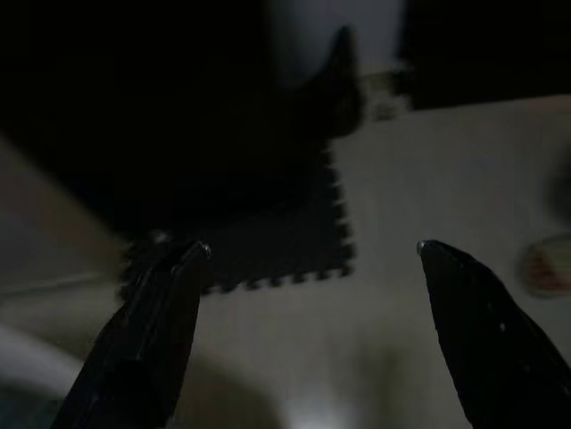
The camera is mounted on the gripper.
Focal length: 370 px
Input: Find the distance between the point at (208, 302) and the point at (281, 304). I need it in cm. Leave out the unit.
Output: 17.6
Input: the depth at the point at (252, 215) (cm)? Leave out the unit.
Output: 92.8
Input: Say how far the point at (132, 239) is from the point at (318, 36). I need it in cm. Leave out the unit.
Output: 71.2
Input: Quick one: depth of the point at (558, 206) (cm)? Leave out the unit.
Output: 86.1
Input: Guess how far the point at (132, 239) is from the lens. I need it in cm. Leave out the unit.
Output: 94.1
